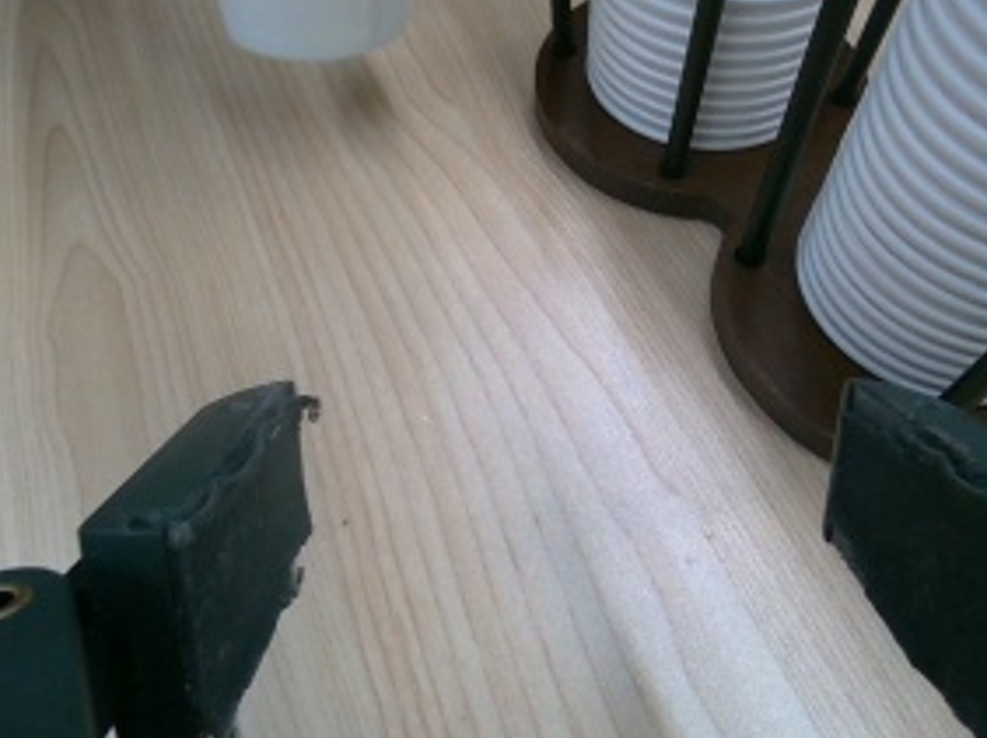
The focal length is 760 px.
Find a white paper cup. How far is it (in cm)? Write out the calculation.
Position in the image: (302, 12)
Edge pixels: (222, 13), (407, 13)
Size in the image = 407 − 222 = 185 px
Actual size ≈ 5.2 cm
Distance from the camera = focal length × actual size ÷ size in the image = 760 × 5.2 ÷ 185 = 21.4 cm
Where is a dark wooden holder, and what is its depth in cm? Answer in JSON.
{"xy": [792, 369], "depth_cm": 19.2}
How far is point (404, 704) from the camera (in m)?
0.17
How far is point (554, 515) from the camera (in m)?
0.19
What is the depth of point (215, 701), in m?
0.07
